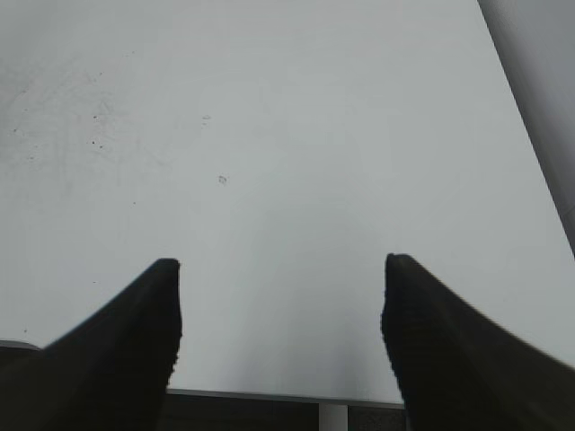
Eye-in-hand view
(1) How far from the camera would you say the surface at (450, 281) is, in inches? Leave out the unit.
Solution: 14.3
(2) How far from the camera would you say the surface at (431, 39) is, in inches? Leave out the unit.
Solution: 21.9
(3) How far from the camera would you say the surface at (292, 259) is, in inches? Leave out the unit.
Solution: 14.3
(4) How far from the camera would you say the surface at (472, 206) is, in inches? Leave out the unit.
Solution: 16.1
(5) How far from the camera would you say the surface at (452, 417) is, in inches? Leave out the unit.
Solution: 3.1
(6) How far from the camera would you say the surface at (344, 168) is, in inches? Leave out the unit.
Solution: 16.8
